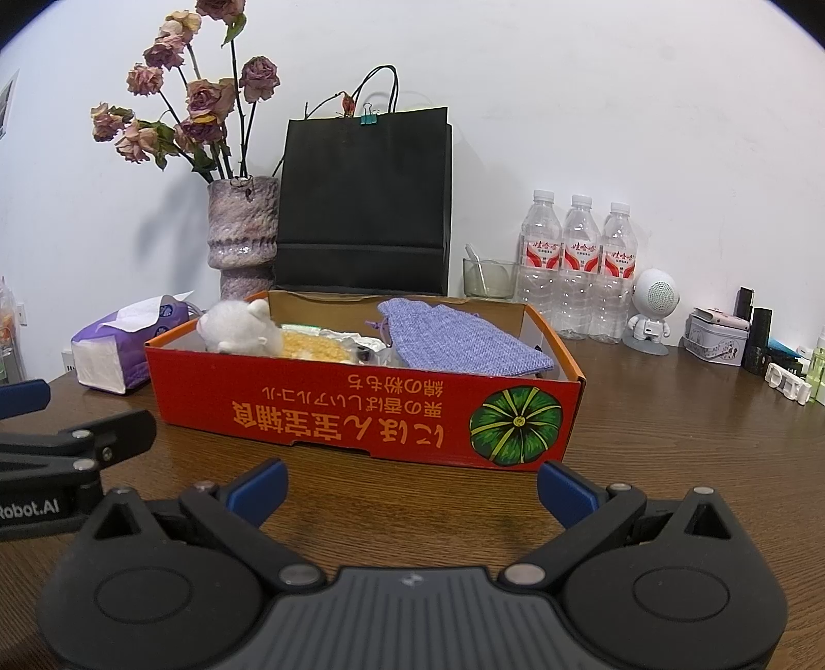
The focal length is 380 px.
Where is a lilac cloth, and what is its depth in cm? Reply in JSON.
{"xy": [439, 338], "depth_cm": 30.4}
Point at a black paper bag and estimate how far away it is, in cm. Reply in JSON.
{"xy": [365, 191], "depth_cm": 49.8}
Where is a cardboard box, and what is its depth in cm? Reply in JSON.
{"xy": [388, 413], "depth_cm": 24.5}
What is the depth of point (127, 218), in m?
0.689
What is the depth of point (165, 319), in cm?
37.3
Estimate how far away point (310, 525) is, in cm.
19.9
